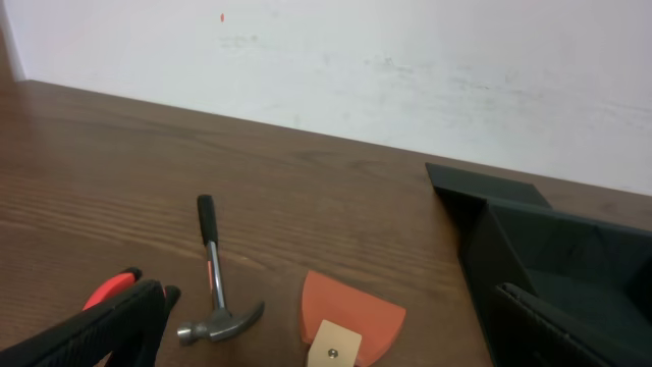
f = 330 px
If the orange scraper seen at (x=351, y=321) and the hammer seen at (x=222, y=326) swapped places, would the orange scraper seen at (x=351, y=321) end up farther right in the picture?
No
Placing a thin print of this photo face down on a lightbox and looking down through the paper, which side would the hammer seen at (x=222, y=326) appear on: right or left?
Right
